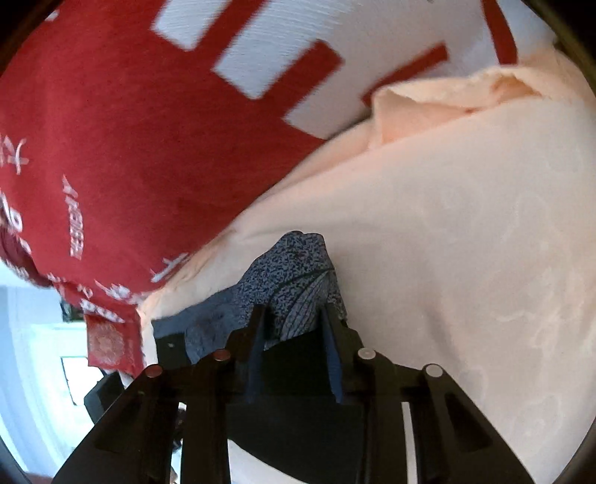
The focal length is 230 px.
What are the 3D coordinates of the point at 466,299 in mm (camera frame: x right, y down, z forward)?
(79, 22, 84)

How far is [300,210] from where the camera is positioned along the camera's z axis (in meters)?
0.16

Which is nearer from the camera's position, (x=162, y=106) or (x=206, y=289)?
(x=162, y=106)

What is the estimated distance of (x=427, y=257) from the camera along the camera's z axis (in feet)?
0.33

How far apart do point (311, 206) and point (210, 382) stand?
0.398 feet

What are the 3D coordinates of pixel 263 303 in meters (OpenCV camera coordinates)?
(-0.017, 0.027, 0.118)

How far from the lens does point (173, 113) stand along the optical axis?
0.314 feet

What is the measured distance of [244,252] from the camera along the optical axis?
0.710ft

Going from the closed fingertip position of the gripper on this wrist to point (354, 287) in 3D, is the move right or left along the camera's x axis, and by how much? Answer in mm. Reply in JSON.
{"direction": "right", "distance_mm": 33}

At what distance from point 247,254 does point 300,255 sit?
10.7 centimetres

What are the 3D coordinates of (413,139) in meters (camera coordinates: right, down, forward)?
(0.064, -0.062, 0.103)

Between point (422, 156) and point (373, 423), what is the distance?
120 mm

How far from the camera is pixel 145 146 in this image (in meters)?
0.11

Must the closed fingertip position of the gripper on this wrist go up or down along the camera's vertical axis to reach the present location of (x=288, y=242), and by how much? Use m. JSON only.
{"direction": "up", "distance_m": 0.042}

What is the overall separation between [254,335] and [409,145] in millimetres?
124

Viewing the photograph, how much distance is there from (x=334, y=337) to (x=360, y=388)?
0.03m

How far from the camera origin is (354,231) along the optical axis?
0.13 m

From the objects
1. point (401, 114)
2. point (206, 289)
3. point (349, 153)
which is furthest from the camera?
point (206, 289)

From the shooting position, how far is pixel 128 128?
9.4 cm

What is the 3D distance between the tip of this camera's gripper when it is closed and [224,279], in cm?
15.1

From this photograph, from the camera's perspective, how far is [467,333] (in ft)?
0.26

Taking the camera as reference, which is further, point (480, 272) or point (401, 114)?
point (401, 114)

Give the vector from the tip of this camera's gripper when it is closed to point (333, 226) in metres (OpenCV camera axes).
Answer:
(0.023, -0.053, 0.012)

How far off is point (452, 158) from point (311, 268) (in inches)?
3.69

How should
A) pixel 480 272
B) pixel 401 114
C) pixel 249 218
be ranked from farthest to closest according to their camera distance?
pixel 249 218, pixel 401 114, pixel 480 272

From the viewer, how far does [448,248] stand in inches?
3.65

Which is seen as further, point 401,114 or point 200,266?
point 200,266
